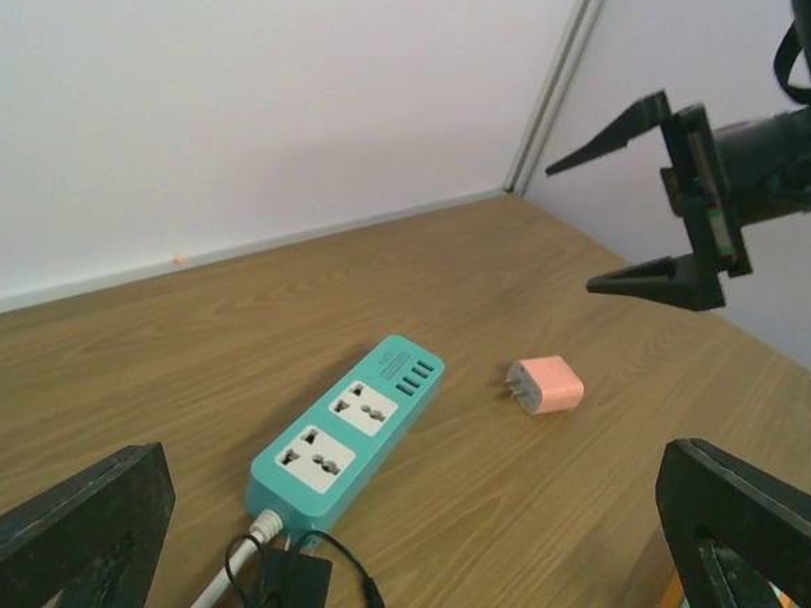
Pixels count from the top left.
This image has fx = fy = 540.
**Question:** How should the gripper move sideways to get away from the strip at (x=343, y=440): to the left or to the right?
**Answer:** right

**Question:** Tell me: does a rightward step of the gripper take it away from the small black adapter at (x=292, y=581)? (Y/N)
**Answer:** Y

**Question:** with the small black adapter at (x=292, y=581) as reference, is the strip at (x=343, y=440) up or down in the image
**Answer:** up

